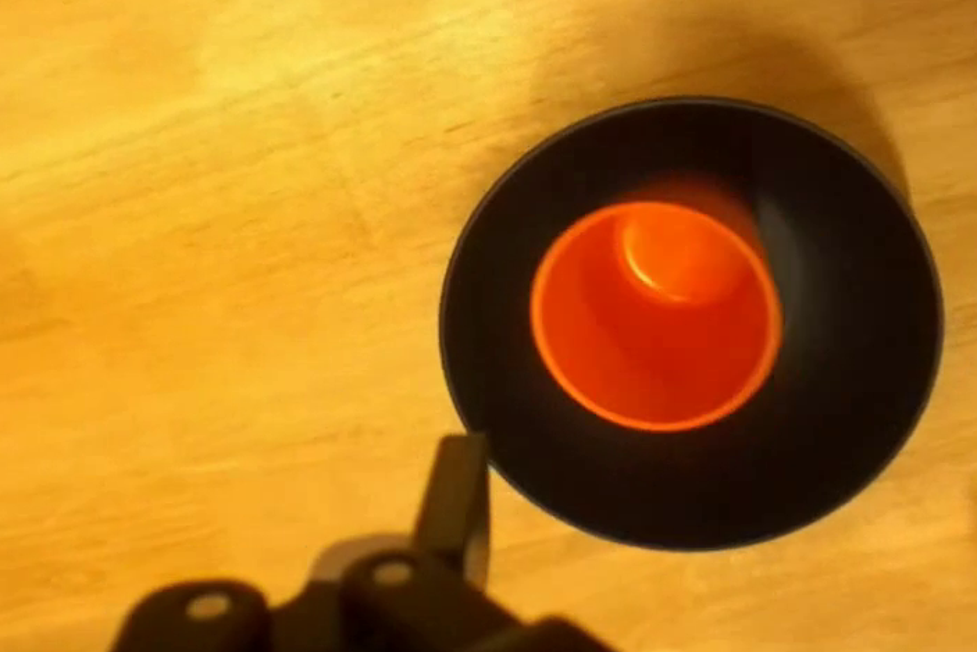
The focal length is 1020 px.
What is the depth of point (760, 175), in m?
0.376
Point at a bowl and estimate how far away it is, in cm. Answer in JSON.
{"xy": [847, 416], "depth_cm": 38.6}
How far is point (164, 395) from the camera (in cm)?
45.8
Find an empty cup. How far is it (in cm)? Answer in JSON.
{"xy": [656, 339], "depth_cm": 38.9}
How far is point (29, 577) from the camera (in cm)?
51.9
